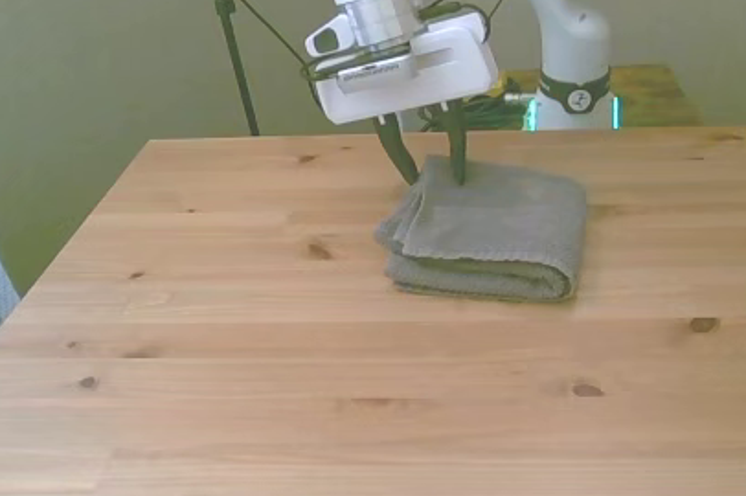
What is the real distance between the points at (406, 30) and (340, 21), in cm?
6.9
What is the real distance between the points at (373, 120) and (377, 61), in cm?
7.0
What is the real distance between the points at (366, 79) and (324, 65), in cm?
4.7
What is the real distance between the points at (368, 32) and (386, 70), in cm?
5.6
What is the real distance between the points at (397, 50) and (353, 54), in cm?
5.1
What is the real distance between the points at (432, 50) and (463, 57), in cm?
3.5
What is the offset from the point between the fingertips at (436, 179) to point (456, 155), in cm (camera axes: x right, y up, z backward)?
2.4, 2.6, 3.3
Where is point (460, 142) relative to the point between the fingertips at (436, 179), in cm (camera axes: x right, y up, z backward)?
2.8, 4.0, 4.1
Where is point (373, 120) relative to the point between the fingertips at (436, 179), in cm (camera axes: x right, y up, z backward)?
-6.9, 6.5, 2.2
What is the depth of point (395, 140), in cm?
81.8
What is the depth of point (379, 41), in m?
0.73
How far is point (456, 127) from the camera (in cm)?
78.3
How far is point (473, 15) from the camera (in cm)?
73.2
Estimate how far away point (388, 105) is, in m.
0.79
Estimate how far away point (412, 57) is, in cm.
75.7
